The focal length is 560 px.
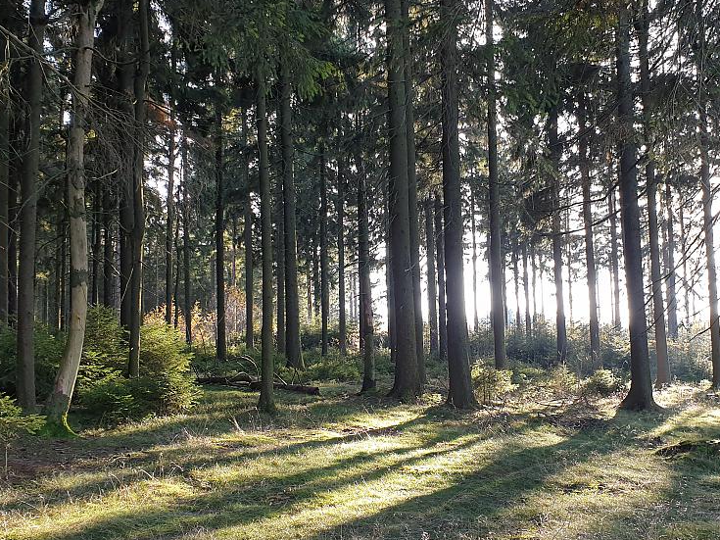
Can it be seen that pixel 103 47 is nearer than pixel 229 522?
No

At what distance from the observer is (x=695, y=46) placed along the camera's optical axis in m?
5.66

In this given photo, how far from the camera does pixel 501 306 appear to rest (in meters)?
18.9

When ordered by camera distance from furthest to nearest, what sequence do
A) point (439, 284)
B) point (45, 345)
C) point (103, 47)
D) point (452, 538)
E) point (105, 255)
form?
point (439, 284) → point (105, 255) → point (103, 47) → point (45, 345) → point (452, 538)

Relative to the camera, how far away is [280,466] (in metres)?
7.32

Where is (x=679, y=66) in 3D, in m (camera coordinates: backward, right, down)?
(-5.91, 3.52, -2.24)

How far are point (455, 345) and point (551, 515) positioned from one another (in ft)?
25.7

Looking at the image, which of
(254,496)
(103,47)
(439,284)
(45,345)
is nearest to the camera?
(254,496)

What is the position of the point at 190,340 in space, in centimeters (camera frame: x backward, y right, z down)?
(-2649, -779, 330)

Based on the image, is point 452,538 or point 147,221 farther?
point 147,221

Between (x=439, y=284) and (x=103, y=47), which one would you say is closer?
(x=103, y=47)

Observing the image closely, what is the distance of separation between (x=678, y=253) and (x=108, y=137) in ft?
25.4

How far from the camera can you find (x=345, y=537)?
4.72 m

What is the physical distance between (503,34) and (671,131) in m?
3.79

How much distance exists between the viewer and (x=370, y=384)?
15191 millimetres

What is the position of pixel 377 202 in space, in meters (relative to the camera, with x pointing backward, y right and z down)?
(-17.82, 0.60, -2.15)

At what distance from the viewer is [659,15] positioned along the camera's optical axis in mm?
6311

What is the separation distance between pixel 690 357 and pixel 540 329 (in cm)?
770

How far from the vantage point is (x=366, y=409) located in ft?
41.2

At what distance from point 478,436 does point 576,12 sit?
7012 mm

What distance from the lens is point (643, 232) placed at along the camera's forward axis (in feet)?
69.9

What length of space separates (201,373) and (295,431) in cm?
838

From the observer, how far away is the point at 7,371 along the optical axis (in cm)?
1098
